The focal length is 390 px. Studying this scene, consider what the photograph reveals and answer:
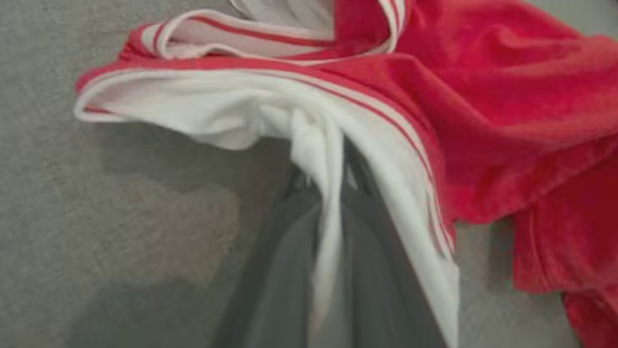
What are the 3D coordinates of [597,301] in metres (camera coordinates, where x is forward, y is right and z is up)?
(0.170, 0.126, -0.056)

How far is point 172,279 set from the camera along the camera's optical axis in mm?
126

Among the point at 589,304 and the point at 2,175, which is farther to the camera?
the point at 589,304

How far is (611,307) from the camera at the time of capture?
6.43 inches

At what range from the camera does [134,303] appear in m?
0.121

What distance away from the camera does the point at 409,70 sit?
0.132m

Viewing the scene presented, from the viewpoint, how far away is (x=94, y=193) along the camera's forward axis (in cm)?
12.3

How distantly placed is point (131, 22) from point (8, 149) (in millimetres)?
58

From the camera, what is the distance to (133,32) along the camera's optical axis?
0.124 metres

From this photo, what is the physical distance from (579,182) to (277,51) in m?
0.134

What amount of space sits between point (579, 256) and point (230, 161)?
144mm

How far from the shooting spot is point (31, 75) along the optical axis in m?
0.123

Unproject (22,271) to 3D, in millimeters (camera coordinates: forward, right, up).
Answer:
(113, -82, -28)

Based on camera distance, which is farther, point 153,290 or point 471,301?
point 471,301

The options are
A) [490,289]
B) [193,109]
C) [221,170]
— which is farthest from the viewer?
[490,289]

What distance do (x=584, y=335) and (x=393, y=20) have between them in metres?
0.170

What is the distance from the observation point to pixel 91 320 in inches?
4.62
